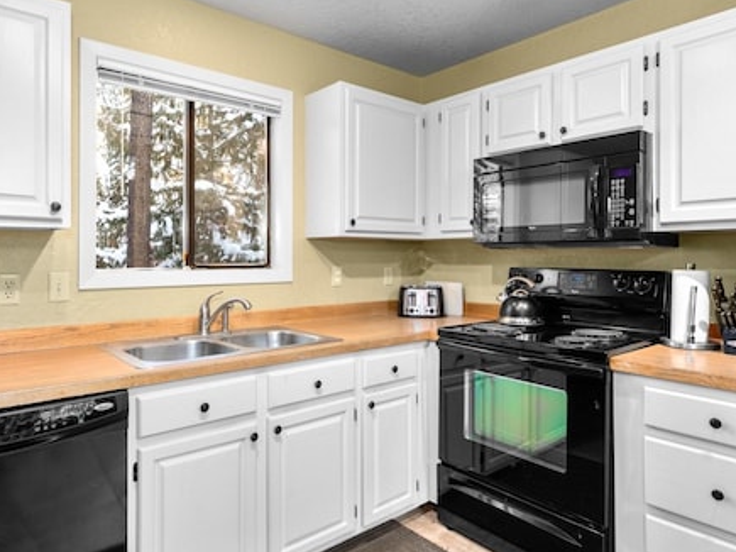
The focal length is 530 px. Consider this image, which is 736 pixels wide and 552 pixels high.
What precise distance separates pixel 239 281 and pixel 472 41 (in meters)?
1.87

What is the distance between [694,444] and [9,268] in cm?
252

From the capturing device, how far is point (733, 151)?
1954 millimetres

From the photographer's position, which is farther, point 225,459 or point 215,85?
point 215,85

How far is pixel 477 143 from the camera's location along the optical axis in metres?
2.84

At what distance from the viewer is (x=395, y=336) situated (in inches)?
96.7

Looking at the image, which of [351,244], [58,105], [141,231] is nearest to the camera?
[58,105]

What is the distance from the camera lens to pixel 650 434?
1.89 m

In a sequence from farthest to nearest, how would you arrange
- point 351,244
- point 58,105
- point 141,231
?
point 351,244 > point 141,231 > point 58,105

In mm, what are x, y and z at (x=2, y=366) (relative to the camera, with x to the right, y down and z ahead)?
(-1223, 300, 1780)

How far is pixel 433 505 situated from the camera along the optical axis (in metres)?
2.74

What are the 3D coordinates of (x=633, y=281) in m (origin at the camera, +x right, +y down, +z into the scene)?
(1.21, 0.02, 2.46)

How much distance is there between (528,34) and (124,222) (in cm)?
233

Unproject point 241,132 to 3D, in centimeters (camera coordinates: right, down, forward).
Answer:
(-67, -76, 276)

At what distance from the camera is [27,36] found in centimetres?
175

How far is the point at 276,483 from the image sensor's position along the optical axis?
6.79 feet

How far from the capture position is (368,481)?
2.40 metres

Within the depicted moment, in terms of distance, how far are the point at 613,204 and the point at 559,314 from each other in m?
0.72

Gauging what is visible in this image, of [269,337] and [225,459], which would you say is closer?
[225,459]

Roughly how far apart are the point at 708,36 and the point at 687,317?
107 cm

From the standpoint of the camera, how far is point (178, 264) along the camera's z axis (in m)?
2.55

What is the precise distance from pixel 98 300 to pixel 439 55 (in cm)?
233
